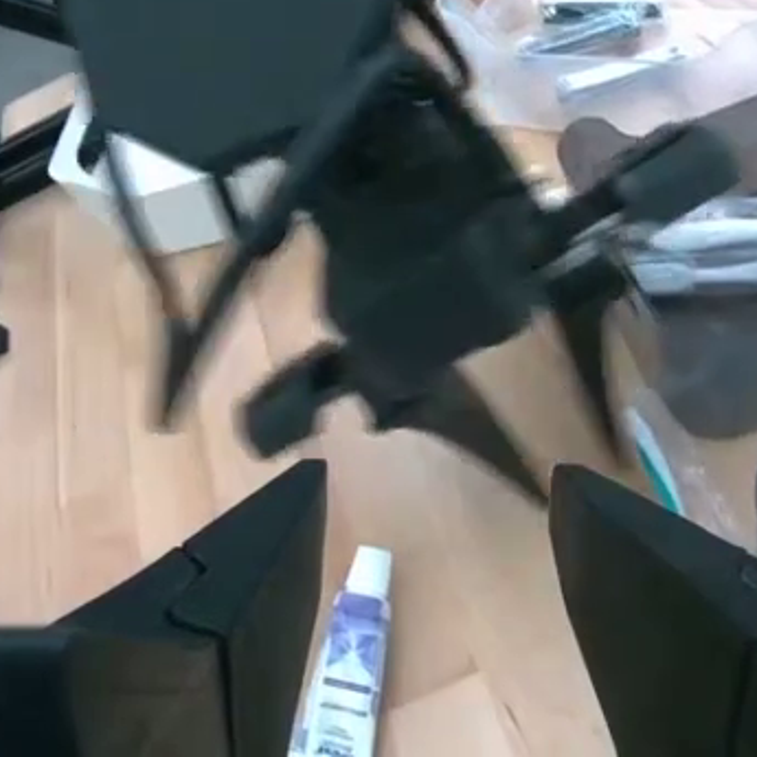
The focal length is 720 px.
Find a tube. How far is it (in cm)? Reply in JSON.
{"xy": [339, 709], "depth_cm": 27.4}
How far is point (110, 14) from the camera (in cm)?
14.5
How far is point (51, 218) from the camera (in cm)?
56.6
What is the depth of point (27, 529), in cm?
38.9
